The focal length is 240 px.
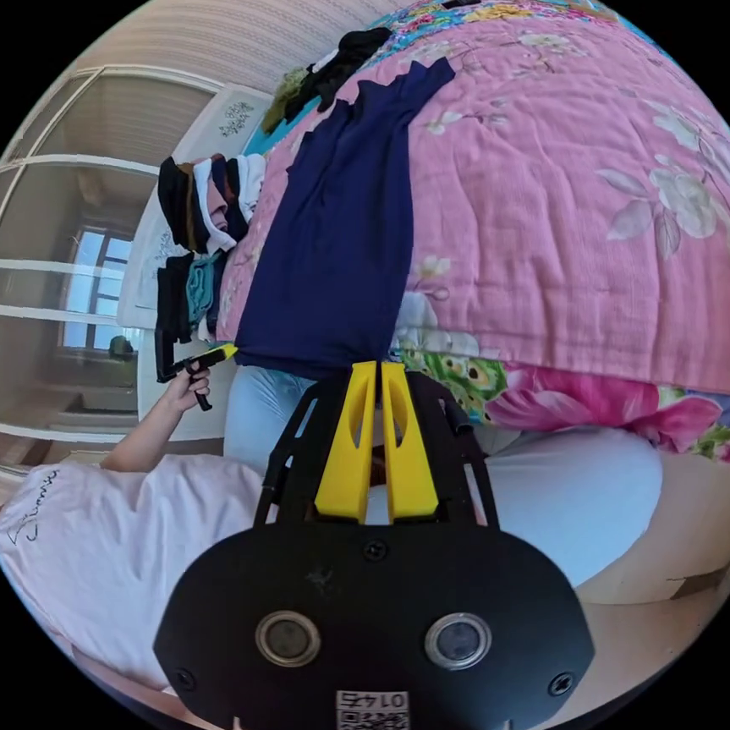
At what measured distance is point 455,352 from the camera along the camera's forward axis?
0.22 meters

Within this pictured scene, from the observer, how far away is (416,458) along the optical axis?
0.07 metres

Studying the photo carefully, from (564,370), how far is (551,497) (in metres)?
0.10

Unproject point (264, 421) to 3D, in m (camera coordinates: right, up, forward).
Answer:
(-0.217, -0.121, 0.477)

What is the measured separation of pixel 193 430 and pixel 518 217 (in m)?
1.86

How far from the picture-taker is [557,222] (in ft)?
0.44

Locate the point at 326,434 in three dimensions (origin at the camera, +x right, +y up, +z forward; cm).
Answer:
(-1.3, -2.4, 8.0)

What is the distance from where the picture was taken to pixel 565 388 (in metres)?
0.15

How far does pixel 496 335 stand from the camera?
0.19 metres

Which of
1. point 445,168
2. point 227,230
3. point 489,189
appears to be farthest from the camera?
point 227,230

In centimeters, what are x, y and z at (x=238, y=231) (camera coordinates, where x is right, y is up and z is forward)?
(-43.7, 45.4, 67.4)

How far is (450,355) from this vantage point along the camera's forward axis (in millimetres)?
229

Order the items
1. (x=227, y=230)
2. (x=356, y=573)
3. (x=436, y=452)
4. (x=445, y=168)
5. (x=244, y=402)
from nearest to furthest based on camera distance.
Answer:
(x=356, y=573)
(x=436, y=452)
(x=445, y=168)
(x=244, y=402)
(x=227, y=230)

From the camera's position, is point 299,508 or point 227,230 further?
point 227,230

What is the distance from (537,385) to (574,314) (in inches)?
2.72

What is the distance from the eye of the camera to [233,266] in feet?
2.28

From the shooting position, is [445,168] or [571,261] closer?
[571,261]

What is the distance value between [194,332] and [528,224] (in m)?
1.06

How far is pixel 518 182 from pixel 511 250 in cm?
7.7

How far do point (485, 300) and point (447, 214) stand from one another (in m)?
0.10

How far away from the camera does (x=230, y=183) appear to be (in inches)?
24.04

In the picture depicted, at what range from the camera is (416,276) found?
235mm

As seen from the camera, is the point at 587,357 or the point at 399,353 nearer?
the point at 587,357
